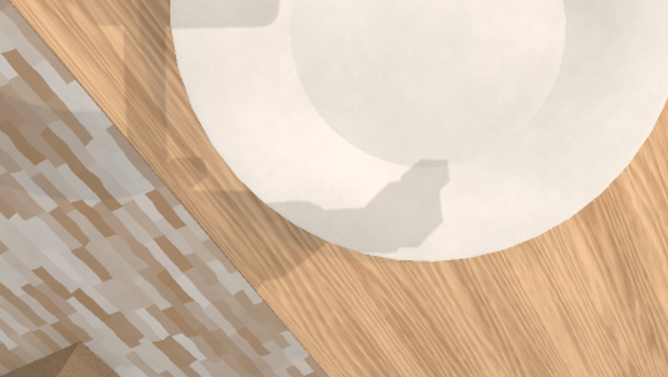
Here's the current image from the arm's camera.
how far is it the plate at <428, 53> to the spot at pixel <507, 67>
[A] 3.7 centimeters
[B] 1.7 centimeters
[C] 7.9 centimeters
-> A
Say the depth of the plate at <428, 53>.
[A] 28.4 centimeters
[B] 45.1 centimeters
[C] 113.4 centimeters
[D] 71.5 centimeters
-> A
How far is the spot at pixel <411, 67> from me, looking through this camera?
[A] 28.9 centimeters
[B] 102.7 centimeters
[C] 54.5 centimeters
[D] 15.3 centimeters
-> A
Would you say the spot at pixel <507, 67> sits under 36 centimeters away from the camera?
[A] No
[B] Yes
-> B
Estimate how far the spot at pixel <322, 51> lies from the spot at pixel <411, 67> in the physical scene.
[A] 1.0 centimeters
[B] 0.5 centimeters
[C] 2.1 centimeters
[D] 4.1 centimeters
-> D
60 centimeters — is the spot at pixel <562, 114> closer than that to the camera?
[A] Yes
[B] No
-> A
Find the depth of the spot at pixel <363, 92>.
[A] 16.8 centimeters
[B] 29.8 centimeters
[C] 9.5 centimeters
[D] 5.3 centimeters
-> B
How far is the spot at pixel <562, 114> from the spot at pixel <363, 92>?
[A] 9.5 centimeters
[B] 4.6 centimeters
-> A
